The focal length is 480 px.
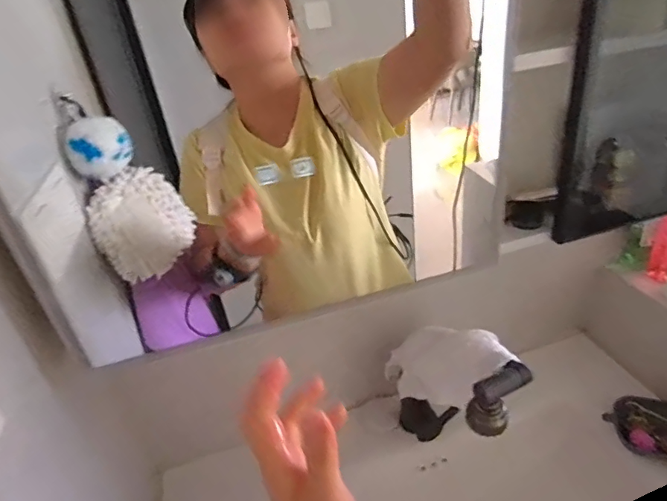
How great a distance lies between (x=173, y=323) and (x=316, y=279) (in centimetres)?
25.1

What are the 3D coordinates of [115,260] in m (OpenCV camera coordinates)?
(-0.309, 0.014, 0.710)

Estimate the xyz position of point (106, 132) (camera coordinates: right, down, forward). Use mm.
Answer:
(-306, -159, 676)

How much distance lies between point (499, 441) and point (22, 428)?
61.5cm

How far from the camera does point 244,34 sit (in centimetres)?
75.1

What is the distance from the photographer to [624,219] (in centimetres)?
59.5

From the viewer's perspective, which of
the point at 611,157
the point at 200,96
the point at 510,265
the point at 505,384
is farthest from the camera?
the point at 200,96

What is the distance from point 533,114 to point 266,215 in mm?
471

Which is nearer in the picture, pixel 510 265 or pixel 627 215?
pixel 627 215

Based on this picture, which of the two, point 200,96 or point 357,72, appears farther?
point 200,96

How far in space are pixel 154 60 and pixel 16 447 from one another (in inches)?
57.92

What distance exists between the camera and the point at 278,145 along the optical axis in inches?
32.41

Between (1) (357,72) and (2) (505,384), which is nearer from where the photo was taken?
(2) (505,384)

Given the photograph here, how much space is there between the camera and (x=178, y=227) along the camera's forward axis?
78.6 centimetres

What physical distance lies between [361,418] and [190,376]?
0.910 feet

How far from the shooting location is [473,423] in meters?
0.538

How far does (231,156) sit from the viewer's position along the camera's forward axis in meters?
0.832

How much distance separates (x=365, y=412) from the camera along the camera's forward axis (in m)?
0.750

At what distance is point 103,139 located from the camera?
2.199ft

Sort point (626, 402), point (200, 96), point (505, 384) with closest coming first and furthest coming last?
point (505, 384) < point (626, 402) < point (200, 96)

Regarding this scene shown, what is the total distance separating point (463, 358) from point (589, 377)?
0.273m

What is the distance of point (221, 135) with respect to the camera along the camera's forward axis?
0.840 metres

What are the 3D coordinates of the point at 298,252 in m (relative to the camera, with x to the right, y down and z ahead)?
(-0.058, 0.003, 0.833)
